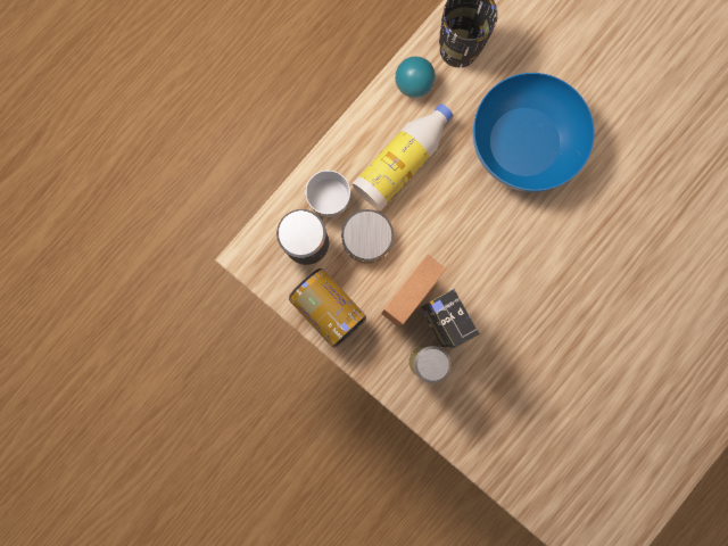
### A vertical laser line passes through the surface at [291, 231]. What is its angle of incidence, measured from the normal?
0°.

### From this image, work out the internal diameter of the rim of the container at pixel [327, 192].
7 cm.

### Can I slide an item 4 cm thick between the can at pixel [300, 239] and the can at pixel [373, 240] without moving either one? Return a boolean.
False

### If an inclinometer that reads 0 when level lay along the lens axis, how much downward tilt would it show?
85°.

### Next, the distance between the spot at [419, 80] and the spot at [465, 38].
14 cm.

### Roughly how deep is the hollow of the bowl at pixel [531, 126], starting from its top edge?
6 cm.

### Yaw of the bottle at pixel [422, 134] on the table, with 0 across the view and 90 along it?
48°.

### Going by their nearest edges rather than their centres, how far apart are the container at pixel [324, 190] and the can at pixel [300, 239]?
1 cm.

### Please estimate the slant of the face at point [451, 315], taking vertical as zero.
90°.

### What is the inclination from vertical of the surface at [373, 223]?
90°.

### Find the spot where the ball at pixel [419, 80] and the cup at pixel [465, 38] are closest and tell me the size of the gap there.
3 cm.

